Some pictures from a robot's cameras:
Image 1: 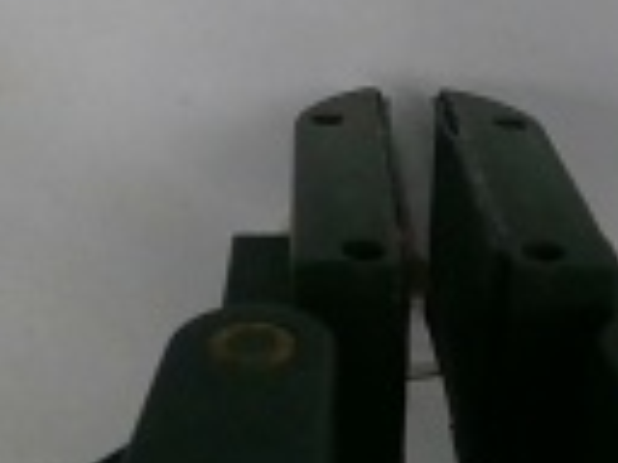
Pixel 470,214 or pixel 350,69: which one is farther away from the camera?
Pixel 350,69
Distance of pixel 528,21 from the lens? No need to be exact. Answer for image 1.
11 centimetres
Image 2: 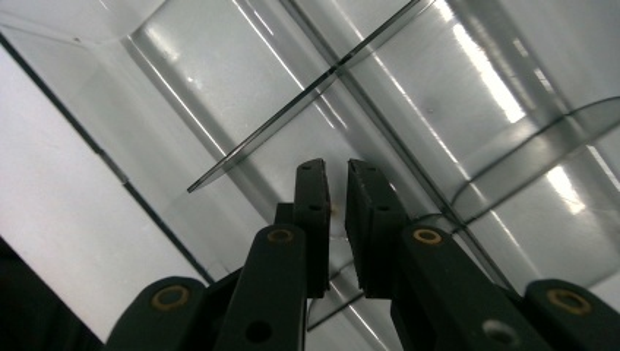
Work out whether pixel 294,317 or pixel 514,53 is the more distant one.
Pixel 514,53
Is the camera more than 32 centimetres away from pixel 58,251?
No
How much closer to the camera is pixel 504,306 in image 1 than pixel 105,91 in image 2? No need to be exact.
4 centimetres
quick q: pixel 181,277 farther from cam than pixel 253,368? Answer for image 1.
Yes
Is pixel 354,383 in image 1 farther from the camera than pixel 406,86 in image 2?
No
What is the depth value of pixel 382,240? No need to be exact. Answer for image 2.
7 centimetres
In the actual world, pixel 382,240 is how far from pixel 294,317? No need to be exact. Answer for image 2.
3 centimetres
